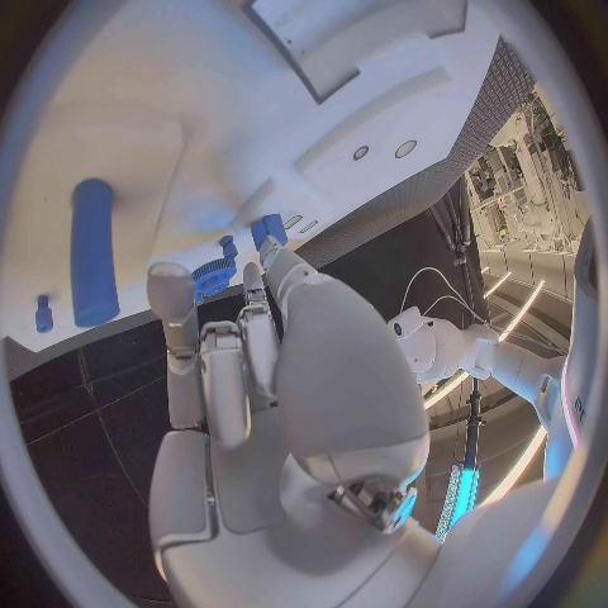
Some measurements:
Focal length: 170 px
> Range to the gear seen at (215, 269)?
approx. 17.8 cm
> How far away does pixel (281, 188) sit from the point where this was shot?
approx. 11.1 cm
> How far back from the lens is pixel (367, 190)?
approx. 17.5 cm
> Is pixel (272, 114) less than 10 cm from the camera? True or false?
true
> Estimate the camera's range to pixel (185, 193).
approx. 7.7 cm
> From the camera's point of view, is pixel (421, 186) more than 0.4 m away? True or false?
false
